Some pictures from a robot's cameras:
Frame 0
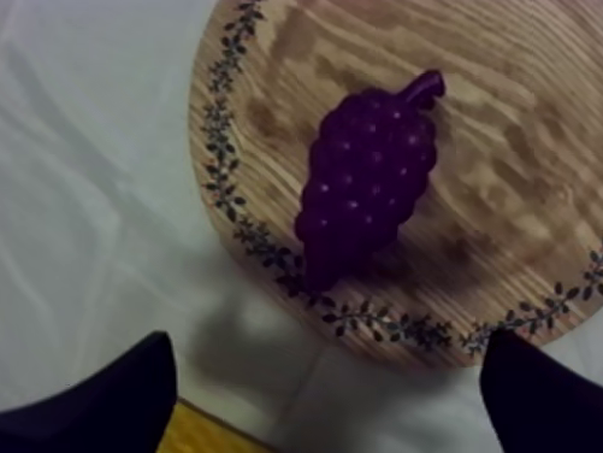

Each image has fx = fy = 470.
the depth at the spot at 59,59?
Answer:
0.380 m
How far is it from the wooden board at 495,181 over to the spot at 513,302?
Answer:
0.081 m
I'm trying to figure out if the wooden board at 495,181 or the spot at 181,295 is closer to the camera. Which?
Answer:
The wooden board at 495,181
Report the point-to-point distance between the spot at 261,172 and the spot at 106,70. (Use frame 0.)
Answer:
0.178 m
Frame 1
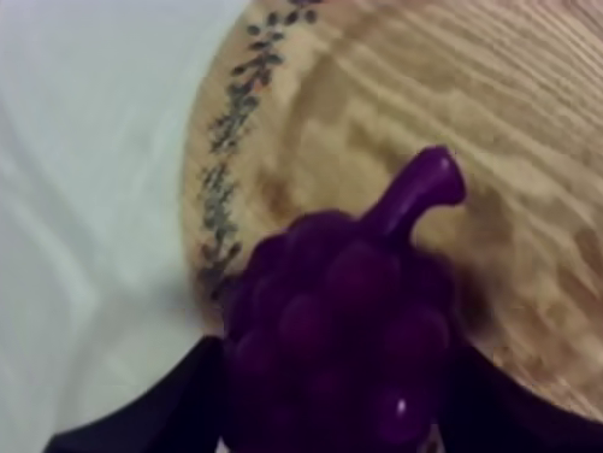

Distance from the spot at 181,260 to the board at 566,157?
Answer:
0.228 m
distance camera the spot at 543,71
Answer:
0.212 m
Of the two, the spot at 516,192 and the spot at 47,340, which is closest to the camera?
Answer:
The spot at 516,192
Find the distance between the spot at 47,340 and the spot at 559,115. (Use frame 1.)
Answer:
0.379 m
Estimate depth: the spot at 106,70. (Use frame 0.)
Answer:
0.365 m
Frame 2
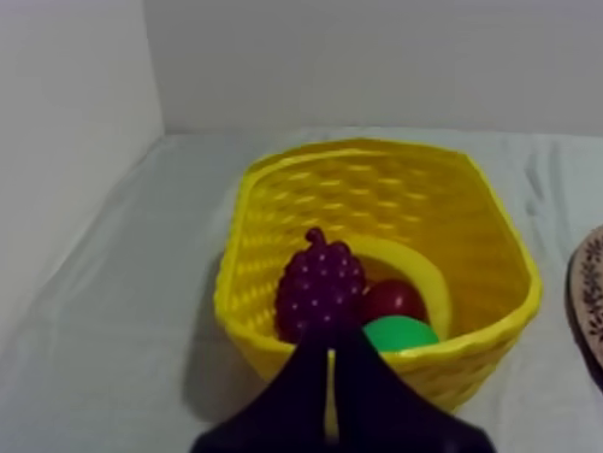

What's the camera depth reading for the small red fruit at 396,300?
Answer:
0.325 m
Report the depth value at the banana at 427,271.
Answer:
0.376 m
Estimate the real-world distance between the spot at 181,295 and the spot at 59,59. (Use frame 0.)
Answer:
0.253 m
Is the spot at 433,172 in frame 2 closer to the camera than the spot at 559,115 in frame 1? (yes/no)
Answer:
No
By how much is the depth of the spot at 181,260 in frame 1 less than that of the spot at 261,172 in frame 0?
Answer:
0.046 m
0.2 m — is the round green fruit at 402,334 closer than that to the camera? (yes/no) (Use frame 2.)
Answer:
No
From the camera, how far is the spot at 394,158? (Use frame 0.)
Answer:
0.266 m
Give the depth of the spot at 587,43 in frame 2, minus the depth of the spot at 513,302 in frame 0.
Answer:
0.275 m
